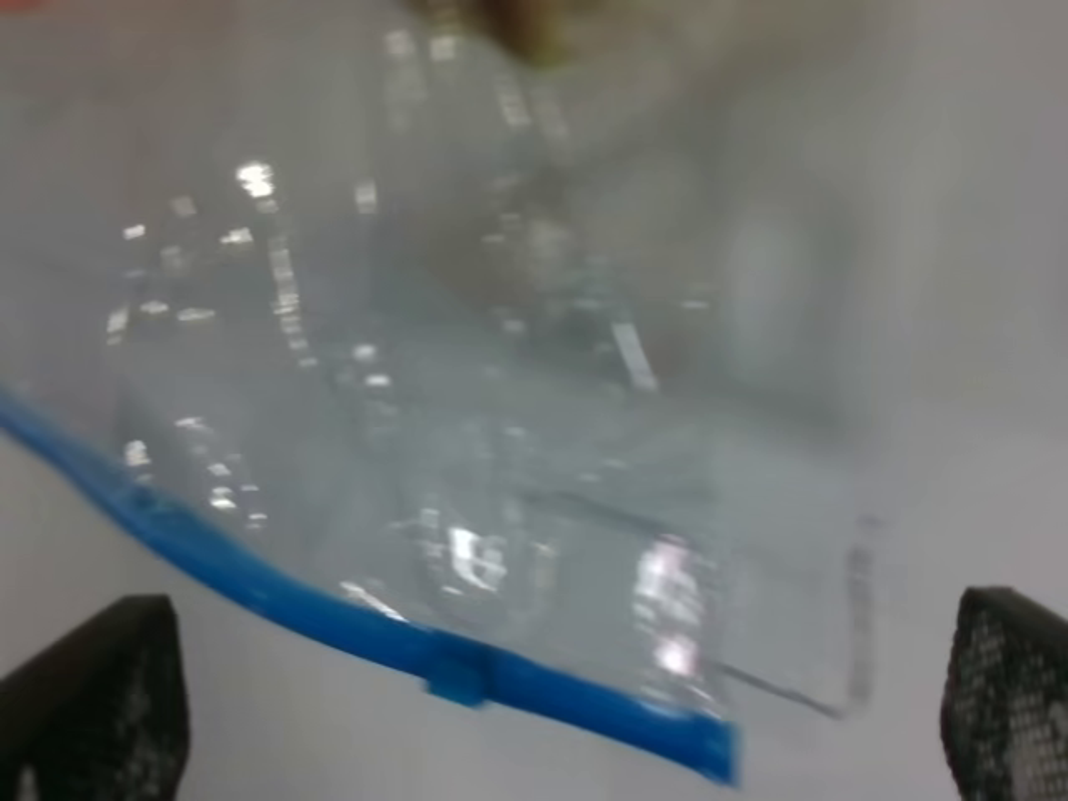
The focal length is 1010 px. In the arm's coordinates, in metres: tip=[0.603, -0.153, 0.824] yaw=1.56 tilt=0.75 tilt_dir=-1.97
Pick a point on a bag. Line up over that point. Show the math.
Bag: at (499, 419)
Spot straight below the gripper: (866, 511)
Gap right in the image ≈ -0.091 m
Gap up in the image ≈ 0.008 m
Image right, in the arm's axes = (cos(yaw), sin(yaw)) = (cos(1.56), sin(1.56)) = (0.011, 1.000)
Image up, in the arm's axes = (-sin(yaw), cos(yaw)) = (-1.000, 0.011)
Move = gap right * image right + gap up * image up = -0.091 * (0.011, 1.000) + 0.008 * (-1.000, 0.011) = (-0.009, -0.091) m
Target = tip + move = (0.603, -0.153) + (-0.009, -0.091) = (0.594, -0.244) m
Distance to move = sqrt((-0.009)^2 + (-0.091)^2) = 0.091 m
Lined up already (within 0.02 m)? 0.091 >= 0.02, so no
